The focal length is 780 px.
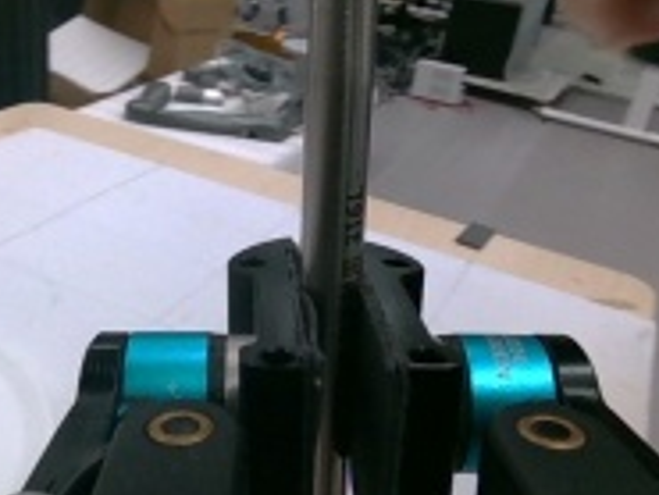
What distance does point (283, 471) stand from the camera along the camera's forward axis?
79 mm

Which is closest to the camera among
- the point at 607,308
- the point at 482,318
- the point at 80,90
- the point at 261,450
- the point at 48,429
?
the point at 261,450

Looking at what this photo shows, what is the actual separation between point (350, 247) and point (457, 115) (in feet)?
11.194

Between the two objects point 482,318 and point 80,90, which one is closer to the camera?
point 482,318

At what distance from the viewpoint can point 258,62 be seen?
2665 mm

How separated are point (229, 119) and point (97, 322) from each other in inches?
70.55

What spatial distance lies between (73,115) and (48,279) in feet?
1.037

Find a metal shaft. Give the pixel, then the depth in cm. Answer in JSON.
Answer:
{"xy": [340, 112], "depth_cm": 9.4}

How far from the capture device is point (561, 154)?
10.193 ft

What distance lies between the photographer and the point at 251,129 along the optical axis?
7.050ft

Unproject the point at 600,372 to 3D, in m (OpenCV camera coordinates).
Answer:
(0.148, 0.070, 0.446)

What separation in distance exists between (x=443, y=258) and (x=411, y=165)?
87.26 inches

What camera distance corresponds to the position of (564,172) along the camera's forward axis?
2.931 meters

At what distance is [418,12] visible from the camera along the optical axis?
393.7 cm

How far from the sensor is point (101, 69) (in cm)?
253.8

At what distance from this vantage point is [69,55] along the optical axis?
259.9 centimetres

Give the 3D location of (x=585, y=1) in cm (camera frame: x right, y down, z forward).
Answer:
(5.5, -5.4, 17.7)

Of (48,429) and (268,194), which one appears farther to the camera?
(268,194)
